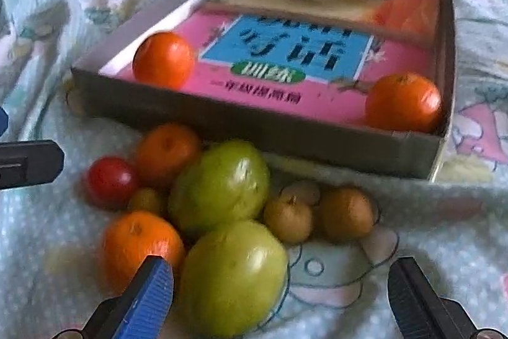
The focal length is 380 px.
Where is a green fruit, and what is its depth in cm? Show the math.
Position in the image: (234, 274)
Endpoints: (202, 236), (260, 323)
Size in the image = √((260 - 202)² + (323 - 236)²) = 105 px
Actual size ≈ 4.1 cm
Depth = focal length · actual size / size in the image = 380 · 4.1 / 105 = 14.8 cm
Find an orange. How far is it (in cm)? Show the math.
Position in the image: (168, 148)
Endpoints: (140, 179), (189, 128)
Size in the image = √((189 - 140)² + (179 - 128)²) = 71 px
Actual size ≈ 3.8 cm
Depth = focal length · actual size / size in the image = 380 · 3.8 / 71 = 20.3 cm
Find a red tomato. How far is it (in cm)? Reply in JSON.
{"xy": [110, 181], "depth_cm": 18.2}
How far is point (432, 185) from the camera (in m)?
0.167
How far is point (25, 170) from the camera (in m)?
0.131
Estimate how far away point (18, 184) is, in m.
0.129
